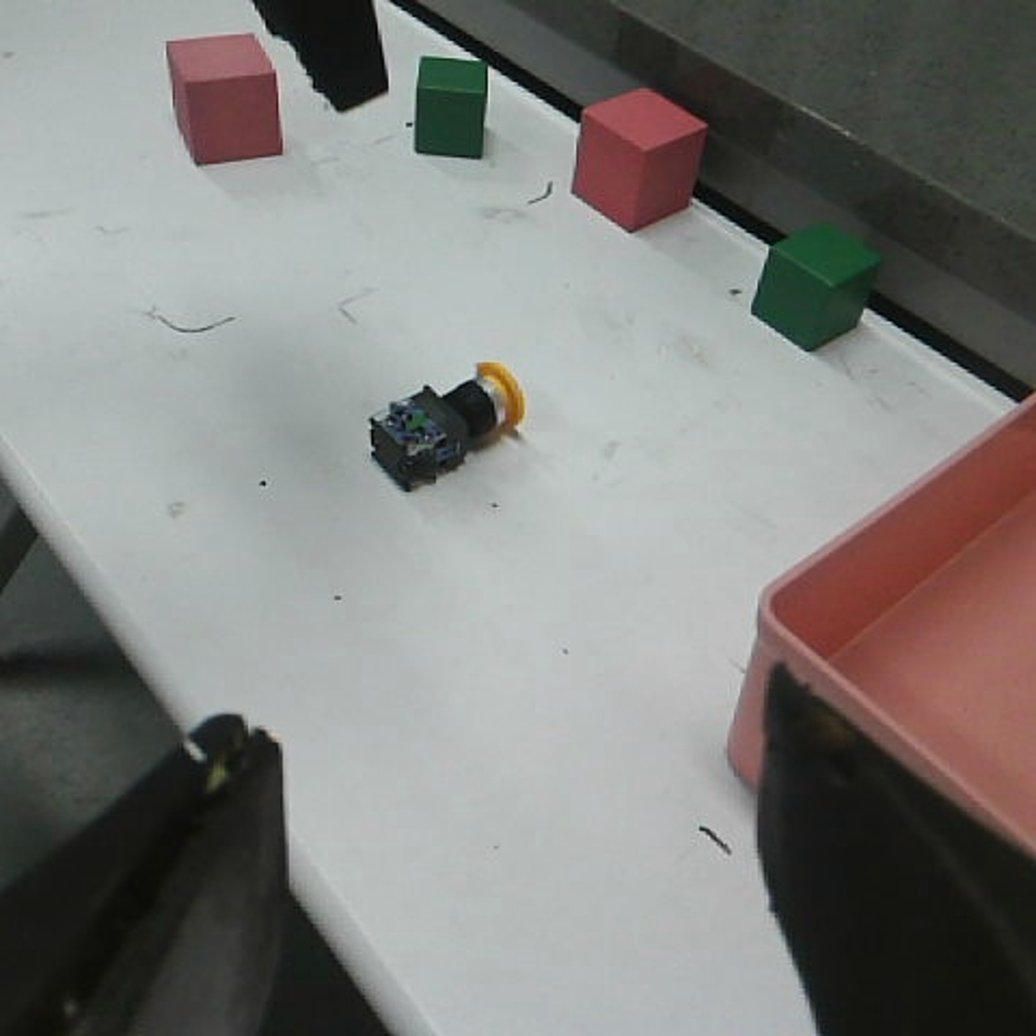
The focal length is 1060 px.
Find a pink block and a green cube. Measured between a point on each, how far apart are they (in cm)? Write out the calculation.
Pink block: pixel (637, 145), depth ≈ 66.9 cm
Green cube: pixel (819, 270), depth ≈ 61.2 cm
Offset in the image plane ≈ 13.2 cm
Depth offset = 66.9 − 61.2 = 5.7 cm
Distance = √(offset in the image plane² + depth offset²) = √(13.2² + 5.7²) = 14.4 cm
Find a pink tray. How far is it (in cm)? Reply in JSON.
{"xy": [998, 624], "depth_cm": 50.3}
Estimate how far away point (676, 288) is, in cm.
67.1
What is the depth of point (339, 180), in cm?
72.3
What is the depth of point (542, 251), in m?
0.687
